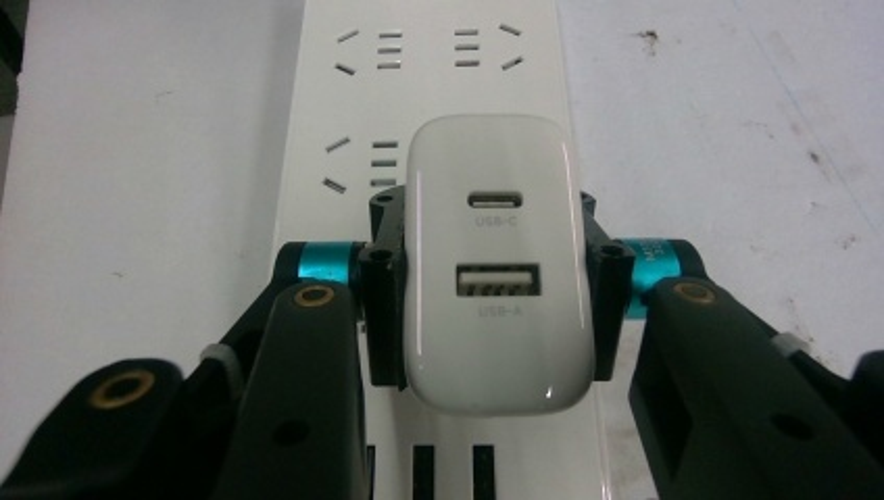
Input: When painting this scene from back to front, would the charger be painted before the power strip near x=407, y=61?
Output: no
Input: Pulled directly away from the camera, would the power strip lead the way ahead of the USB-A port near x=501, y=280?
Output: yes
